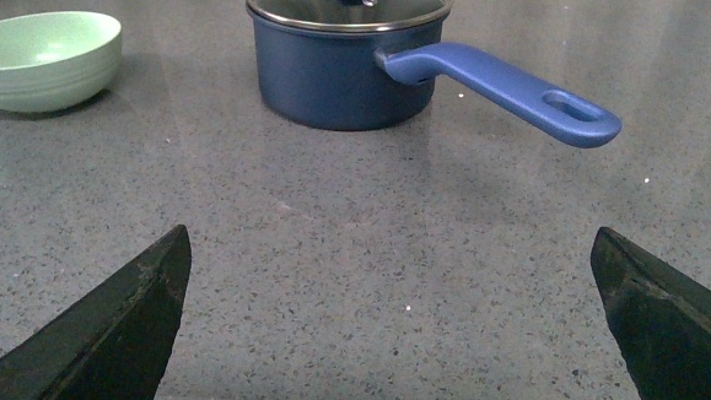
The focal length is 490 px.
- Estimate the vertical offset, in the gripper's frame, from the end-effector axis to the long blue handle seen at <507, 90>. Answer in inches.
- down: 1.5 in
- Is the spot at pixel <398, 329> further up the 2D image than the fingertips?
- no
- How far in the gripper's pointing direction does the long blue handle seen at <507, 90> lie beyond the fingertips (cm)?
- about 15.3 cm
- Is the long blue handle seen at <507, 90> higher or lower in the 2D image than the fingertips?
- higher
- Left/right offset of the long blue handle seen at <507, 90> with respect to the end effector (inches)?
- right: 3.0 in
